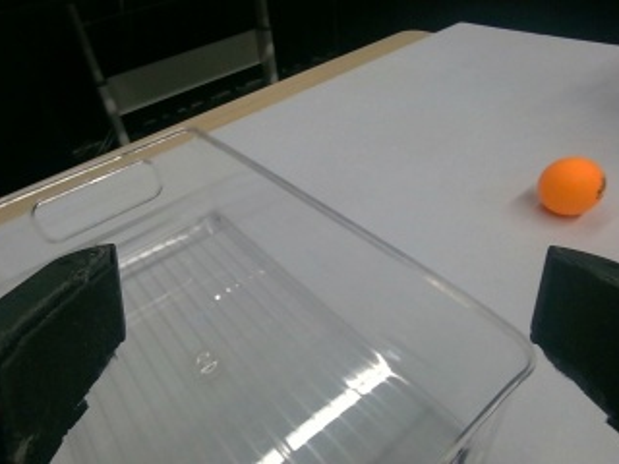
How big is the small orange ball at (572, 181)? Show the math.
Actual span ≈ 4.0 cm
Opposite edges: (572, 157), (572, 215)
Apparent span = 215 - 157 = 58 px
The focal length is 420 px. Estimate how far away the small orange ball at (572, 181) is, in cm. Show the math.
Depth = focal length × actual span / apparent span = 420 × 4.0 / 58 = 29.0 cm
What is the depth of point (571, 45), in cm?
54.1
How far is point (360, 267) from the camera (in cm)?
21.7
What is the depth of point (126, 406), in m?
0.226
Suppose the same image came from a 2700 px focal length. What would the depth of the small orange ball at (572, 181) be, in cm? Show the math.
Depth = focal length × actual span / apparent span = 2700 × 4.0 / 58 = 186.2 cm
